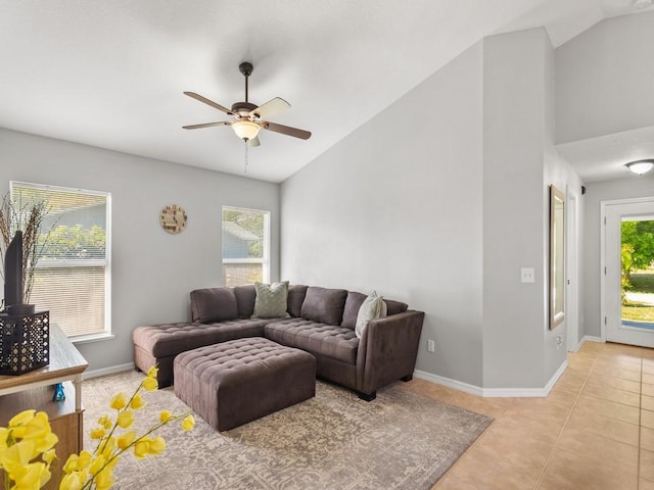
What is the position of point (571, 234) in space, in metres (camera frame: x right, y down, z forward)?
(3.15, -0.14, 4.37)

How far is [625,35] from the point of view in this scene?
122 inches

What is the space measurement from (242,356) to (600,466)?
2.64 meters

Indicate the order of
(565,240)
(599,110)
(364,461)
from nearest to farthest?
1. (364,461)
2. (599,110)
3. (565,240)

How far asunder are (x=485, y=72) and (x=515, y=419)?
304 centimetres

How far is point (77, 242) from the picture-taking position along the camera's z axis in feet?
11.8

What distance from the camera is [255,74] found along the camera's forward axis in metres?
3.01

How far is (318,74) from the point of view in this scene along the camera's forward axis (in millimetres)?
3170

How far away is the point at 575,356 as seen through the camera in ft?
14.1

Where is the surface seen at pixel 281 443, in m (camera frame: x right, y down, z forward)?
(-0.32, 1.38, 2.36)

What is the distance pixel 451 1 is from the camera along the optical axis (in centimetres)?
266

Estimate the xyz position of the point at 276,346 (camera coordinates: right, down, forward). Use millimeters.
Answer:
(-493, 991, 3307)

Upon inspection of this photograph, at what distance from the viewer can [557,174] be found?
11.6 ft

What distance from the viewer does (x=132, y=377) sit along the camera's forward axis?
363 centimetres

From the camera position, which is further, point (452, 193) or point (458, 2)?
point (452, 193)

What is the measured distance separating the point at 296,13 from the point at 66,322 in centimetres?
368

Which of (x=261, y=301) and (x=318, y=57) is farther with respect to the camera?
(x=261, y=301)

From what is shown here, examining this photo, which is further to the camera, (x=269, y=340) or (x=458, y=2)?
(x=269, y=340)

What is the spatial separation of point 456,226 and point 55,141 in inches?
163

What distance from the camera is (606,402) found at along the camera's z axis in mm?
3010

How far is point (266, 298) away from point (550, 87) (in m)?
3.97

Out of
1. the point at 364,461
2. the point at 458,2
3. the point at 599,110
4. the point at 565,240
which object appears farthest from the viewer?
the point at 565,240

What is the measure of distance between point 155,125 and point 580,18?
4.18 meters
